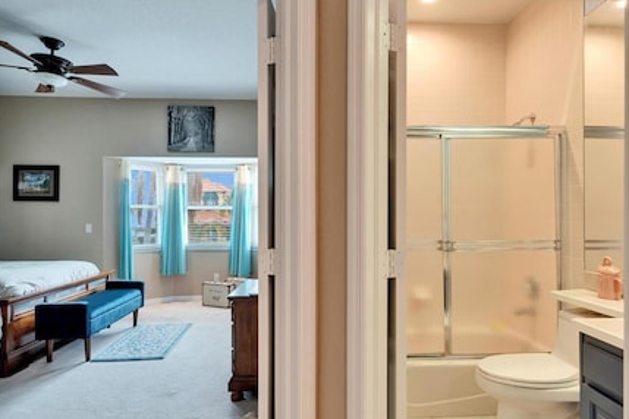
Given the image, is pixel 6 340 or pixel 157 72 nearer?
pixel 6 340

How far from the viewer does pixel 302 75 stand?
1461 mm

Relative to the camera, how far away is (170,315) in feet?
19.2

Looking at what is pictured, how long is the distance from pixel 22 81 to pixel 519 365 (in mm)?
6029

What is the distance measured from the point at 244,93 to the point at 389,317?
16.2 ft

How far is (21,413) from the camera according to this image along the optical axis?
3.05 meters

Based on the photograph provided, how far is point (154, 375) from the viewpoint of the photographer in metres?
3.68

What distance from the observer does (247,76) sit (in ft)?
17.2

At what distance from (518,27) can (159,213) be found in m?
5.47

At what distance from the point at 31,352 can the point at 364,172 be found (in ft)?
13.0

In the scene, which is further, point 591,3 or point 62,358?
point 62,358

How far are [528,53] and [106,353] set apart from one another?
4.34 meters

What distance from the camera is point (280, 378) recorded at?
1500 millimetres

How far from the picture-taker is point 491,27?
11.3 feet

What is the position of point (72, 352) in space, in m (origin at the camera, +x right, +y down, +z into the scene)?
(-2.26, 1.34, 4.35)

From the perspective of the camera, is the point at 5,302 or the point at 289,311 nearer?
the point at 289,311

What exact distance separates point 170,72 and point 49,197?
104 inches

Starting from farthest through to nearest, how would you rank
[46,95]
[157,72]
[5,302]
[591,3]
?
[46,95] > [157,72] > [5,302] > [591,3]

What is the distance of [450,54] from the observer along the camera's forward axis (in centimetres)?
342

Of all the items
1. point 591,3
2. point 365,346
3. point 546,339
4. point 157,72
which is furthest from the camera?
point 157,72

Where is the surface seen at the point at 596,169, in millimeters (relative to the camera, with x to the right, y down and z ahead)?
(1564, -224, 2456)

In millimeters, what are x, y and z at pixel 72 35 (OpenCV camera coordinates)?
(-2123, -1531, 4056)

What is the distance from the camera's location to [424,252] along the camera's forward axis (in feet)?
10.1
